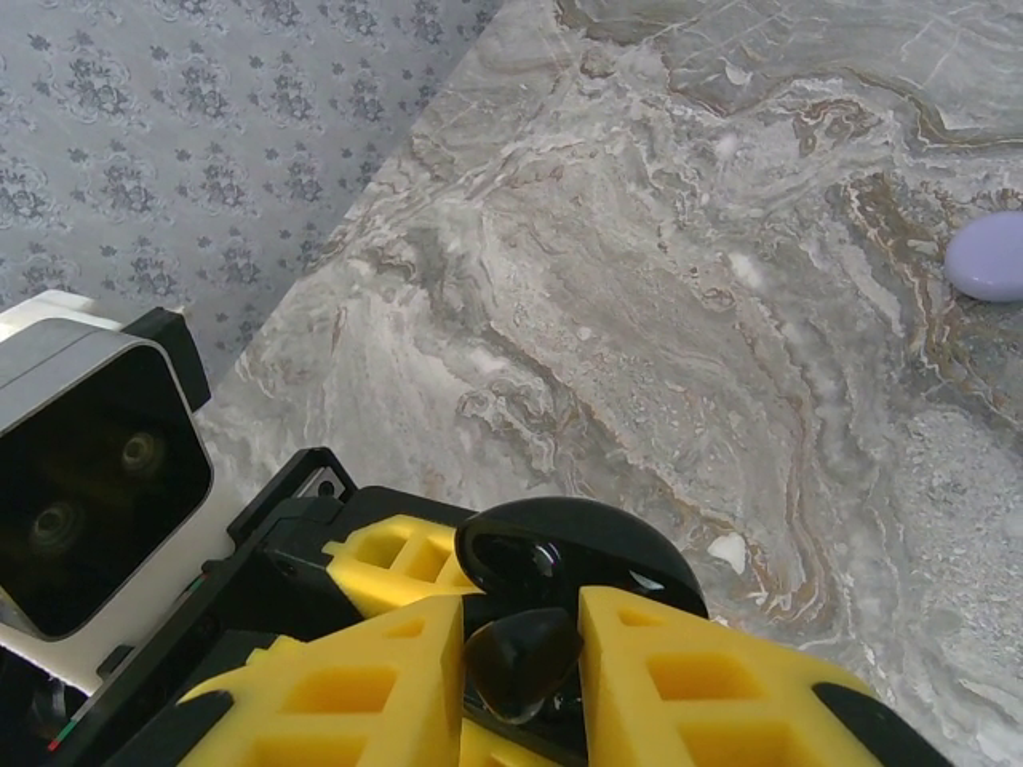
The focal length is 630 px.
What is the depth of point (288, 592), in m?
0.145
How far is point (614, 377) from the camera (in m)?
0.417
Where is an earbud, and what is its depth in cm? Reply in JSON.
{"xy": [515, 668], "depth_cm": 8.0}
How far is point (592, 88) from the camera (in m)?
0.556
